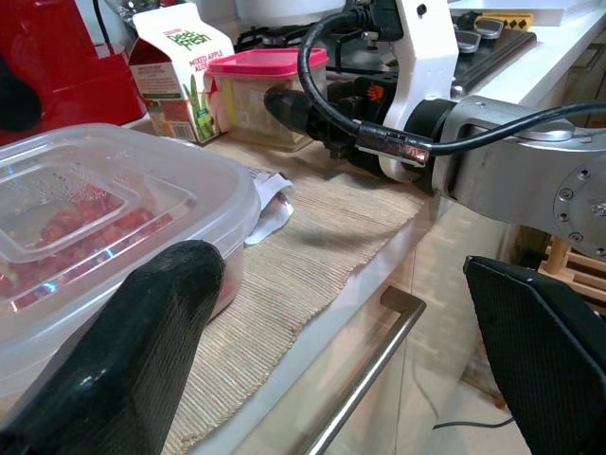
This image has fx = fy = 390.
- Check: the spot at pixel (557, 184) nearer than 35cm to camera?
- yes
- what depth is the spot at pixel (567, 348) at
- That's 6.3cm.
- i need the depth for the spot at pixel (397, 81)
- Depth: 22.2cm.
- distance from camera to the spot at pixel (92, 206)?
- Close to 17.5cm.
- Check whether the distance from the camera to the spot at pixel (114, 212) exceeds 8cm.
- yes
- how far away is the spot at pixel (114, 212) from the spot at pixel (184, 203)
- About 3.3cm apart.
